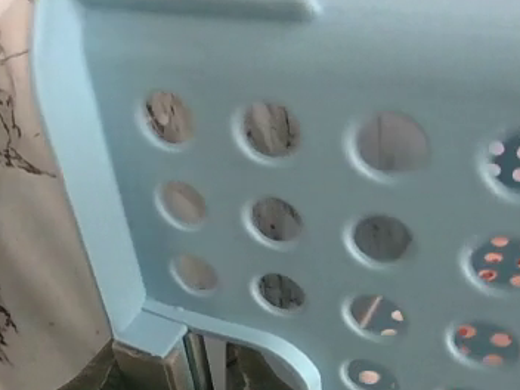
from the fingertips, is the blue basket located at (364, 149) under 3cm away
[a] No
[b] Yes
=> a
